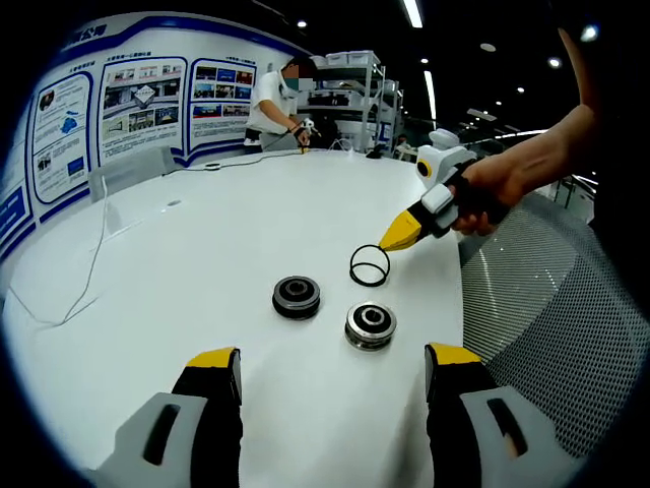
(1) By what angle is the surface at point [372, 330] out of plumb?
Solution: 76 deg.
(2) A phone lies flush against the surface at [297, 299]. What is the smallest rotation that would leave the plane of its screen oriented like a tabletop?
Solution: 13 deg.
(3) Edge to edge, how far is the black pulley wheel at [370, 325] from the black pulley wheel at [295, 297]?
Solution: 28mm.
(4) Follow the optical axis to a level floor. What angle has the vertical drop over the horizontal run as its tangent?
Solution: 30 deg.
